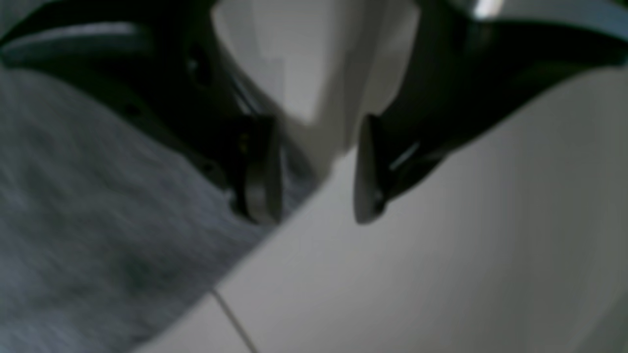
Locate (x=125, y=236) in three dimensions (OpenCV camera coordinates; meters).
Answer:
(-0.090, 0.029, 0.126)

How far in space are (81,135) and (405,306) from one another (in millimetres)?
194

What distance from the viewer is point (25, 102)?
0.118 meters

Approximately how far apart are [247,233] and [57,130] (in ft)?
0.326

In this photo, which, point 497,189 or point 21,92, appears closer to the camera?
point 21,92

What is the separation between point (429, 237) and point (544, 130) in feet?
0.340

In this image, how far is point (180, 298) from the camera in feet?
0.426

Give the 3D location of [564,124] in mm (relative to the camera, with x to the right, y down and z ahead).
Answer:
(167, -34, 174)

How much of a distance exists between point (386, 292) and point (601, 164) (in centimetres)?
18.1

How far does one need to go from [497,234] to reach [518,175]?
0.130 ft

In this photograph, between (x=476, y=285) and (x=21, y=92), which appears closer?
(x=21, y=92)

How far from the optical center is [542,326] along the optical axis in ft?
0.579

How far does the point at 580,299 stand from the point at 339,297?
181 millimetres

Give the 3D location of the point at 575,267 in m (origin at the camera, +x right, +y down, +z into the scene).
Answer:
(0.183, 0.064, 0.180)

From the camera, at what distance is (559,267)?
0.581 feet

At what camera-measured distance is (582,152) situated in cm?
17.7

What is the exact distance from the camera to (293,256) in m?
0.143

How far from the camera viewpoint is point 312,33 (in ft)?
0.466

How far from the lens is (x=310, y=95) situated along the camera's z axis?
0.143m

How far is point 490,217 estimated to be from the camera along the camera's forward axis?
0.166m
